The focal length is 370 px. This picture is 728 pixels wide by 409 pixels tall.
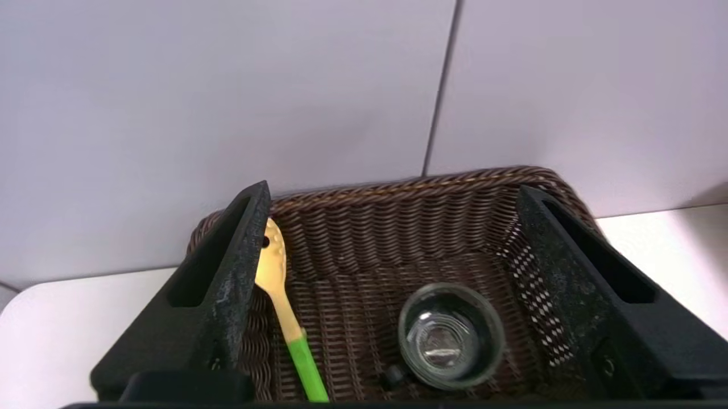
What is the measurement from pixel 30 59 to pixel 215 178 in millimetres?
118

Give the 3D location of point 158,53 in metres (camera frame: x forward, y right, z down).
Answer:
(0.187, -0.105, -0.079)

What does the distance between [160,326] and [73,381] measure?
34.1 cm

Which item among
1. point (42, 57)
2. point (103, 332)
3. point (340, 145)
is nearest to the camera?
point (42, 57)

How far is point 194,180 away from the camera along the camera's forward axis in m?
0.272

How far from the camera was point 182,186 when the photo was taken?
27.3cm

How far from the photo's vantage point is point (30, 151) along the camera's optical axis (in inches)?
8.98

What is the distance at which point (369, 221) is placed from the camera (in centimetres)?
30.4

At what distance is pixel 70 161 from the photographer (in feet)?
0.783

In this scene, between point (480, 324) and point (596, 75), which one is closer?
point (596, 75)

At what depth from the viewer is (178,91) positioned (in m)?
0.207

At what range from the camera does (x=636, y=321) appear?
72 millimetres

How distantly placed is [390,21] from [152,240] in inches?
10.94

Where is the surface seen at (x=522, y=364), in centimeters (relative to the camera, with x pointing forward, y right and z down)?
(30.4, 13.3, 13.2)

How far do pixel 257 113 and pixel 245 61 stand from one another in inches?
1.45

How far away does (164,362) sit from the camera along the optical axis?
63mm

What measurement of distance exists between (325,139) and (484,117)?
4.44 inches

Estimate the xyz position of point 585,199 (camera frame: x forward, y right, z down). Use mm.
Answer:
(371, 226, -8)

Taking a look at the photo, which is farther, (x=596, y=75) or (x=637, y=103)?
(x=637, y=103)

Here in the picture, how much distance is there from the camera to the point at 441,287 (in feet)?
1.005

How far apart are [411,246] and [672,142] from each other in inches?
9.61

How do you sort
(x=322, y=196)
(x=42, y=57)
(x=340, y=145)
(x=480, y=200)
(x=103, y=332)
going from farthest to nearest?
(x=103, y=332) > (x=480, y=200) > (x=322, y=196) > (x=340, y=145) > (x=42, y=57)

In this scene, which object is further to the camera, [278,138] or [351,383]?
[351,383]
